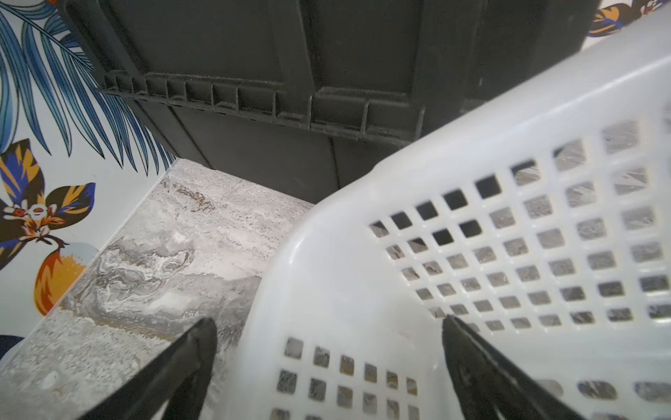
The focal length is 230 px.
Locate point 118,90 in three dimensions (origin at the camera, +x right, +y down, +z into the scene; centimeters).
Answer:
(-22.3, -10.6, 24.7)

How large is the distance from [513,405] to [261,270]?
17.1cm

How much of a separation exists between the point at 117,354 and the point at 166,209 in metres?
0.140

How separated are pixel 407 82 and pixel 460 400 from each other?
0.400 ft

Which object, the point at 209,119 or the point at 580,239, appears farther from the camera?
the point at 209,119

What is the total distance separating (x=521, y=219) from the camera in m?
0.088

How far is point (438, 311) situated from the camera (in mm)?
133

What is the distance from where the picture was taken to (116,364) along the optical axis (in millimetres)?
172

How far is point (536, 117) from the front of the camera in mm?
71

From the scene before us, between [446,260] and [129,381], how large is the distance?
119mm

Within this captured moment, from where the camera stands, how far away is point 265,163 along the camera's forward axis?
0.719ft

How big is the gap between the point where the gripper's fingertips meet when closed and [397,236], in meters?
0.047

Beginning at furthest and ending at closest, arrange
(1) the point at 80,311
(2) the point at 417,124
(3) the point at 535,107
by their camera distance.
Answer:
(1) the point at 80,311, (2) the point at 417,124, (3) the point at 535,107

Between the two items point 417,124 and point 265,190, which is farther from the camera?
point 265,190

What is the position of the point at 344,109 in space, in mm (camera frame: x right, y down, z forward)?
(8, -47, 131)

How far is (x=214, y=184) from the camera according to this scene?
285mm

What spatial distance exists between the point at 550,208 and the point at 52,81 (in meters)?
0.410

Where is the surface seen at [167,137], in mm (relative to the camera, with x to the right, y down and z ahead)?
(-212, -74, 305)

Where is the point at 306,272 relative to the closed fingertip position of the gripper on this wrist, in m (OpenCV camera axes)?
(-0.011, -0.019, 0.012)

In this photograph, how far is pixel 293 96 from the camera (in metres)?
0.143

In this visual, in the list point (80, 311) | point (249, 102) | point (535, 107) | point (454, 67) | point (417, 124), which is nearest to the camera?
point (535, 107)

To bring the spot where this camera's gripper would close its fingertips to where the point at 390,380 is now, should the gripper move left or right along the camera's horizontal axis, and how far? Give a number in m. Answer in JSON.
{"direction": "right", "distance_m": 0.032}

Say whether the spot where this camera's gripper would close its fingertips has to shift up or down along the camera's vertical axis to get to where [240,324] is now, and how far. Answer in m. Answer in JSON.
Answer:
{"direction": "down", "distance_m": 0.034}

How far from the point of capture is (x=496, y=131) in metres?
0.077

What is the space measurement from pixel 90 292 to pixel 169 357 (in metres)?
0.223

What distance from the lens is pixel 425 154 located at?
0.286 ft

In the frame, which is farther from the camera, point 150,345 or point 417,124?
point 150,345
